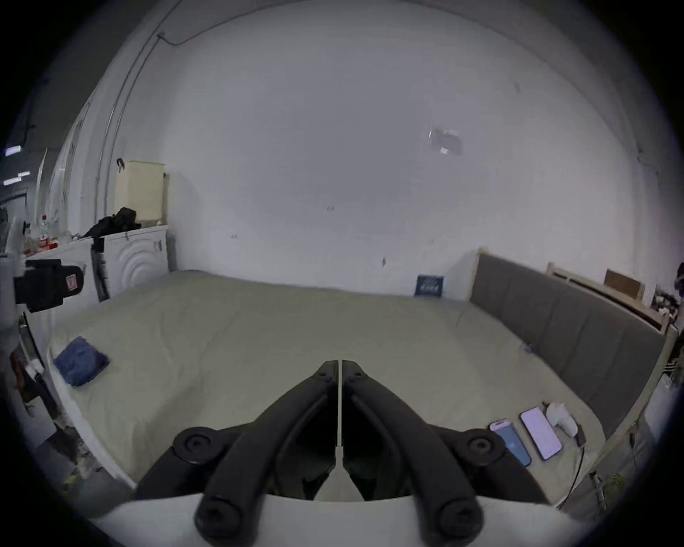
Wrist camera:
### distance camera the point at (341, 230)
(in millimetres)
Depth: 1152 millimetres.

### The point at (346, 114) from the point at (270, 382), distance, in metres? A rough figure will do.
Looks like 1.35 metres.

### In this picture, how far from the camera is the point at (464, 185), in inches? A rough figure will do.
40 inches or so.

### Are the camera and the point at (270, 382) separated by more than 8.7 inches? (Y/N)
Y

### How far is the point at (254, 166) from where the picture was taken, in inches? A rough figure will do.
Maybe 43 inches.

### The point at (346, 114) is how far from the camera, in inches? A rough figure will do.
Looks like 38 inches.

